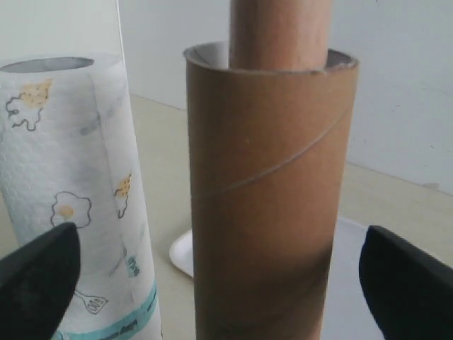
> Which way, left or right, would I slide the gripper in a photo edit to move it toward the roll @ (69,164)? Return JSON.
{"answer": "left"}
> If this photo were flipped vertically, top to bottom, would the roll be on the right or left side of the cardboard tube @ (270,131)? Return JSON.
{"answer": "left"}
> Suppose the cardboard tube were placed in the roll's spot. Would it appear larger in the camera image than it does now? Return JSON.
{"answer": "no"}
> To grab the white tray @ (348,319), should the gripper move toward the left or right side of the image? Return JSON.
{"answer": "right"}
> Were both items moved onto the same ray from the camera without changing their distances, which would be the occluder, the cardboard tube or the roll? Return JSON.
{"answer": "the cardboard tube"}
